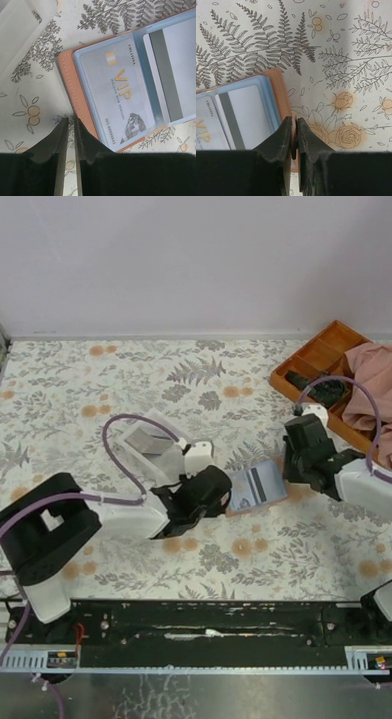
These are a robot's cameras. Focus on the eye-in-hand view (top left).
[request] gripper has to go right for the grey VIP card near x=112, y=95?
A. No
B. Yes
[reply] B.
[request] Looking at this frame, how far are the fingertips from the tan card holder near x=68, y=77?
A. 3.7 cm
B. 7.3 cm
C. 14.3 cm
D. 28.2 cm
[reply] A.
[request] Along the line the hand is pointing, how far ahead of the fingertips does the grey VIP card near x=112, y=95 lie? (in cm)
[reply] 1.8 cm
